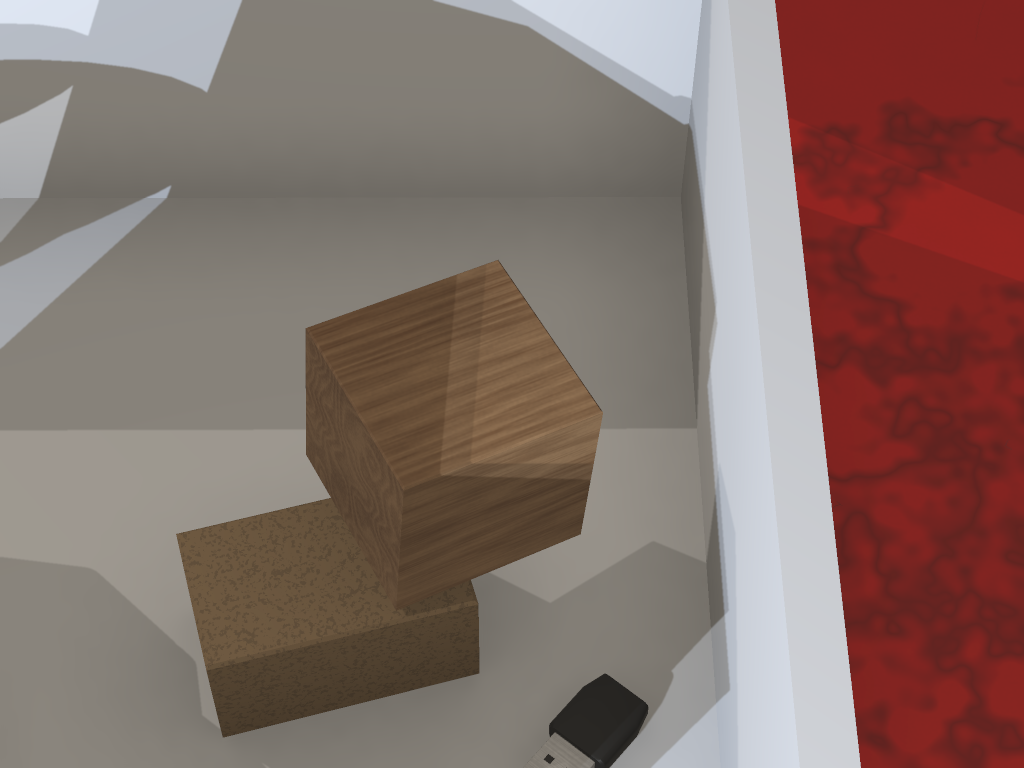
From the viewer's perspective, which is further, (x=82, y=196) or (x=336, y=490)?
(x=82, y=196)

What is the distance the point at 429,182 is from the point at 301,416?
0.081 metres

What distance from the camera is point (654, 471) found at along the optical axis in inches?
20.97

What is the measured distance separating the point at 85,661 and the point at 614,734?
12.8 centimetres

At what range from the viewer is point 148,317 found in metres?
0.561

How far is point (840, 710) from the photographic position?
0.365 metres

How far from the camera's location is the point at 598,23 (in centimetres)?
53.1

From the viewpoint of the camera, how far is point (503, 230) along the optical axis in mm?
579

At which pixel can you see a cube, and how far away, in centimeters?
(449, 431), 43.9 centimeters

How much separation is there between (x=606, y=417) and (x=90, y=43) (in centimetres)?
16.4

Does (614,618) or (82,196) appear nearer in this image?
(614,618)

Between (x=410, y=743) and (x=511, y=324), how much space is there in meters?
0.105

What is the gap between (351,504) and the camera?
0.469 meters

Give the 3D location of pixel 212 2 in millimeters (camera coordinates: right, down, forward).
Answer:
(-75, -96, 524)

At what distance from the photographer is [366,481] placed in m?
0.452

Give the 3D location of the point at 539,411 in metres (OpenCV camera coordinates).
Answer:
(0.006, 0.006, 0.444)

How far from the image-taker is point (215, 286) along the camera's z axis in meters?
0.567

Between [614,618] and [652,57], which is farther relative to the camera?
[652,57]
